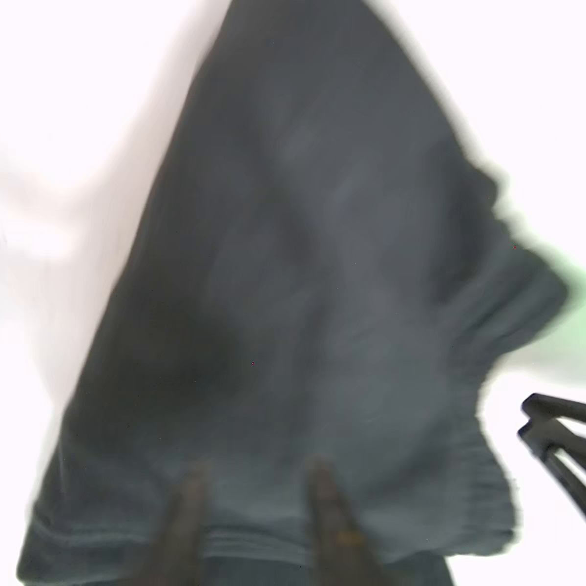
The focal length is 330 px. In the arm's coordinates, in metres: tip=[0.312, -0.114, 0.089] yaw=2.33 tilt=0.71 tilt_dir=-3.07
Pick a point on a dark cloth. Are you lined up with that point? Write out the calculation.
Dark cloth: at (328, 289)
Spot straight below the gripper: (175, 404)
Gap right in the picture: about 0.057 m
Gap up in the picture: about 0.052 m
Picture right, in the arm's axes = (cos(yaw), sin(yaw)) = (cos(2.33), sin(2.33)) = (-0.688, 0.725)
Picture up, in the arm's axes = (-sin(yaw), cos(yaw)) = (-0.725, -0.688)
Move = gap right * picture right + gap up * picture up = 0.057 * (-0.688, 0.725) + 0.052 * (-0.725, -0.688) = (-0.077, 0.006) m
Goal = tip + move = (0.312, -0.114) + (-0.077, 0.006) = (0.235, -0.108) m
Distance to move = sqrt((-0.077)^2 + 0.006^2) = 0.077 m
Lined up (within 0.02 m)? 0.077 >= 0.02, so no
